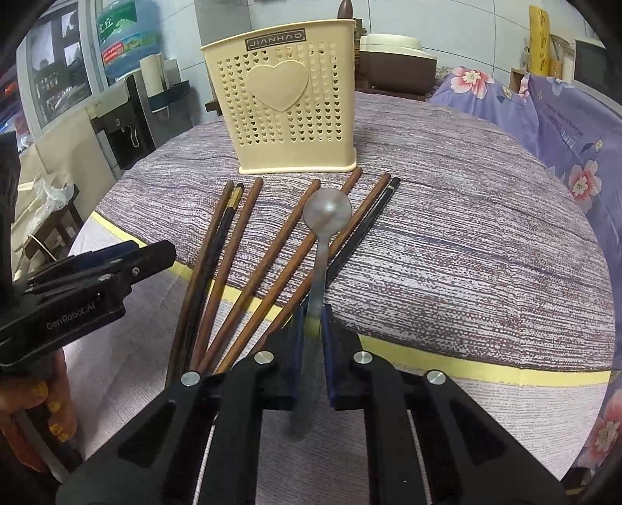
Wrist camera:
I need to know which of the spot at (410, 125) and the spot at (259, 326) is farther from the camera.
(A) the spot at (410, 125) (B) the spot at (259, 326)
A

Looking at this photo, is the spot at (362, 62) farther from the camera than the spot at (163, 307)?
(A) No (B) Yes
B

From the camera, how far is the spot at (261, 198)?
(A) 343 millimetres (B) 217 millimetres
B

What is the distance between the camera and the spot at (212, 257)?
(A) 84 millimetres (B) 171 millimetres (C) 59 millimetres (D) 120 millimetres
B

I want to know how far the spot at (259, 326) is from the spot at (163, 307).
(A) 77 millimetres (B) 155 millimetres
A

